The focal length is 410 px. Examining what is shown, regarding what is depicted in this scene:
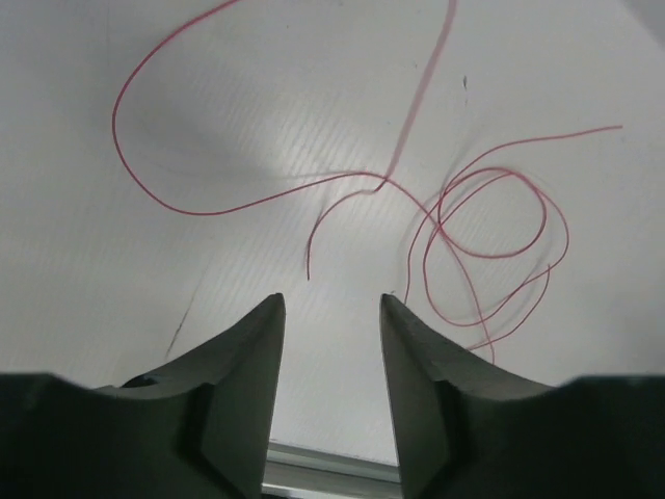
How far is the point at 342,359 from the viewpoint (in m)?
0.286

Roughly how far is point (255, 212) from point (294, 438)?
175mm

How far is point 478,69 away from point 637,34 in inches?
4.49

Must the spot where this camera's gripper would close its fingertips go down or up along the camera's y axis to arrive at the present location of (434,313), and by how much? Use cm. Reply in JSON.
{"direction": "down", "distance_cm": 2.4}

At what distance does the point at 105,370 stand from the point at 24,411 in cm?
24.7

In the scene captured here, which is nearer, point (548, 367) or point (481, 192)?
point (481, 192)

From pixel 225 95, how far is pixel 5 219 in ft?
0.411

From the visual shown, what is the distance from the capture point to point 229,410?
0.071 meters

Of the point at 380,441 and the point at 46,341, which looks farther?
the point at 380,441

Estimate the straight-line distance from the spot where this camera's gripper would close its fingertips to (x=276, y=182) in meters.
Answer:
0.103

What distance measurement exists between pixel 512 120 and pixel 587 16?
0.072 metres

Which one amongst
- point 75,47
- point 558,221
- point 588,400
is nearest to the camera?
point 588,400

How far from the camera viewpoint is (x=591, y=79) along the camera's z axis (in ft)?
0.849

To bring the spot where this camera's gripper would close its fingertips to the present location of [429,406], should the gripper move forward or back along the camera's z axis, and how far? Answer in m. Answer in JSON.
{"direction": "back", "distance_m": 0.082}

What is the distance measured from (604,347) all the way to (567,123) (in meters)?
0.213

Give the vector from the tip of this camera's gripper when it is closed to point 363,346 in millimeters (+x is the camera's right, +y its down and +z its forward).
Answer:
(21, 46, 137)

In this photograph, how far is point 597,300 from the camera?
336 mm

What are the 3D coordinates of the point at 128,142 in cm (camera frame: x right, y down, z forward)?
(-10.3, -5.6, 20.1)

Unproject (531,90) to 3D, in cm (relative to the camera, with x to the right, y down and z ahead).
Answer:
(12.2, -10.2, 25.0)

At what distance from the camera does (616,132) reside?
10.98 inches

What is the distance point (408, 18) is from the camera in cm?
21.6

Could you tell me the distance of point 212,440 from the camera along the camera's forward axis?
6.2 cm

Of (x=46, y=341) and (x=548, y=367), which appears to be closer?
(x=46, y=341)

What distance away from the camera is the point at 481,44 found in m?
0.231

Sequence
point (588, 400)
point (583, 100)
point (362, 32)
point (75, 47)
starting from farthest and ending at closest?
point (583, 100)
point (362, 32)
point (75, 47)
point (588, 400)

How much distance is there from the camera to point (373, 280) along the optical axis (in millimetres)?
269

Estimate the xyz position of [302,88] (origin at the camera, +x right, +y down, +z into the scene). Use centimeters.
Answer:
(-1.7, -8.8, 21.4)
